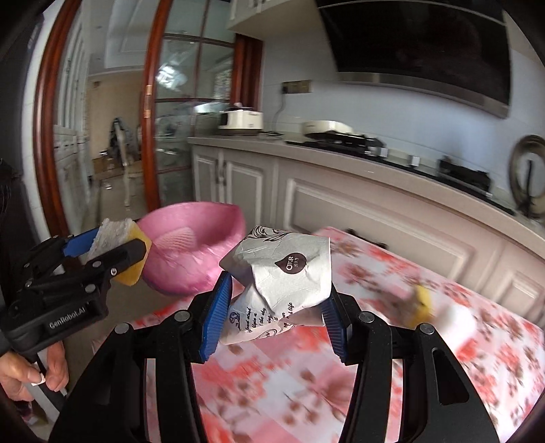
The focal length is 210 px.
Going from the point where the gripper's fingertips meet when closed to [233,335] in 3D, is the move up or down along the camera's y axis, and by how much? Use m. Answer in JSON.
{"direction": "down", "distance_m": 0.026}

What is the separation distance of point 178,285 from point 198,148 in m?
1.023

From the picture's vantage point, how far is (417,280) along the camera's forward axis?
0.375 m

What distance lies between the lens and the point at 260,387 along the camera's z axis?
0.634ft

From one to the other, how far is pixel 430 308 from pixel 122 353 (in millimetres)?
357

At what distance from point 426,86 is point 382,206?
0.687 m

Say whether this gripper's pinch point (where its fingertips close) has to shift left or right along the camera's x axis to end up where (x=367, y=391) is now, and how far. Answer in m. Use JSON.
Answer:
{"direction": "right", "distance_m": 0.025}

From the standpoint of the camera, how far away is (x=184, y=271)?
1.018 feet

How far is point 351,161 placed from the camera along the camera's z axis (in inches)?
19.52

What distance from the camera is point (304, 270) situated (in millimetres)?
99

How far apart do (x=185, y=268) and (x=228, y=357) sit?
0.153 metres

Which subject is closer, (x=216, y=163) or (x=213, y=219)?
(x=213, y=219)

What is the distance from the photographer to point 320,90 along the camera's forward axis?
106.3 cm

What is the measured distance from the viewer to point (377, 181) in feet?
1.569

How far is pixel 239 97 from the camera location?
4.607 ft

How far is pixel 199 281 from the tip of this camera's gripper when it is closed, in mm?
240

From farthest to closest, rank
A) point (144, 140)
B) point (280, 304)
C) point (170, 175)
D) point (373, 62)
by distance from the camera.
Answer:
point (170, 175), point (144, 140), point (373, 62), point (280, 304)

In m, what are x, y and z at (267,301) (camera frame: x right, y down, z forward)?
(-0.003, 0.037, 0.097)

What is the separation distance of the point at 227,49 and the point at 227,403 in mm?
1884

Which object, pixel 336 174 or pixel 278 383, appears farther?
pixel 336 174

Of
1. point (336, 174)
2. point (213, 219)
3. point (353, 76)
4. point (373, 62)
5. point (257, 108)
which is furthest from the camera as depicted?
point (257, 108)

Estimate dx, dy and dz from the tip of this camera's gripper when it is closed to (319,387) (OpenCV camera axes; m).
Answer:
(0.053, 0.159, 0.064)

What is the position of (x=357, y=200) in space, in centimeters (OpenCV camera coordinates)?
(22.9, -6.8, 54.6)

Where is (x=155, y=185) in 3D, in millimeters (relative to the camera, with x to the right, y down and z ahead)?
(-793, -265, 1234)

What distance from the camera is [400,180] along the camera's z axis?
1.363ft

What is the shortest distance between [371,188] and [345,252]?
0.182 metres
